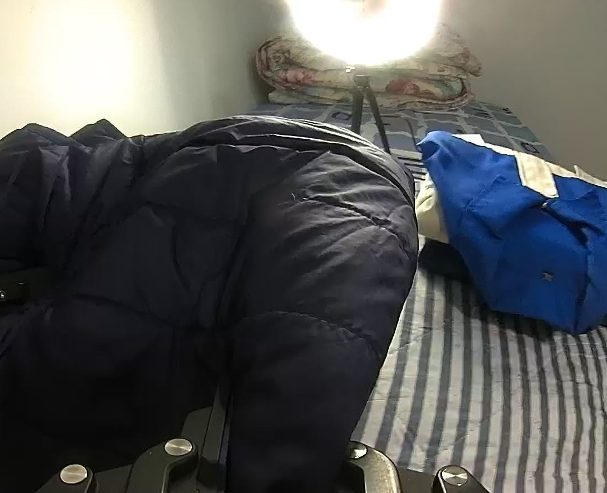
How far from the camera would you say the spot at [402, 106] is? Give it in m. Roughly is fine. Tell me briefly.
Somewhere near 1.07 meters.
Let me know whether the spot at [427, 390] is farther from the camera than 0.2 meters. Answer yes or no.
yes
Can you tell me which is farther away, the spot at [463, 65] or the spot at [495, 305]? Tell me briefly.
The spot at [463, 65].
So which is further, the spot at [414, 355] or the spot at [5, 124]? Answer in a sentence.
That would be the spot at [5, 124].
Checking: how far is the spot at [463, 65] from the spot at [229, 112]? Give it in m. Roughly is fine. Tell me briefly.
approx 0.77 meters
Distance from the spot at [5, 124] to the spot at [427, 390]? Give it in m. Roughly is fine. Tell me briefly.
Best guess: 0.63 meters.
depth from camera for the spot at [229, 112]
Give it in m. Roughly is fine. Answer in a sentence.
It's 0.95 meters away.
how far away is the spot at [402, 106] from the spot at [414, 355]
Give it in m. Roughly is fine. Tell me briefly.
Estimated: 1.00 meters.
